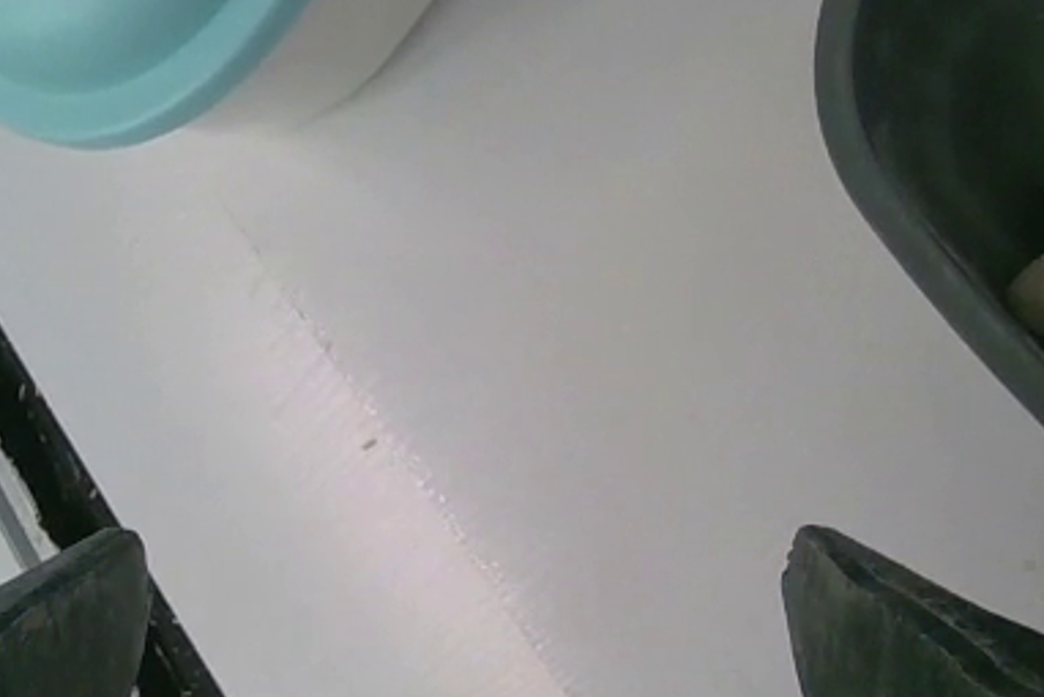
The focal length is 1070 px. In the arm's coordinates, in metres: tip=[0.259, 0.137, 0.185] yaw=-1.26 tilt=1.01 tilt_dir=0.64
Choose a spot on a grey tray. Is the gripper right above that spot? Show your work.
Grey tray: at (960, 184)
Where the gripper would land: (736, 506)
Error right in the picture ≈ 0.059 m
Error up in the picture ≈ 0.084 m
Picture right, in the arm's axes = (cos(yaw), sin(yaw)) = (cos(-1.26), sin(-1.26)) = (0.306, -0.952)
Picture up, in the arm's axes = (-sin(yaw), cos(yaw)) = (0.952, 0.306)
Move = error right × picture right + error up × picture up = 0.059 × (0.306, -0.952) + 0.084 × (0.952, 0.306) = (0.098, -0.030) m
Target = tip + move = (0.259, 0.137) + (0.098, -0.030) = (0.357, 0.107) m
Length of the move = √(0.098² + (-0.030)²) = 0.102 m
Lined up (within 0.02 m)? 0.102 ≥ 0.02, so no
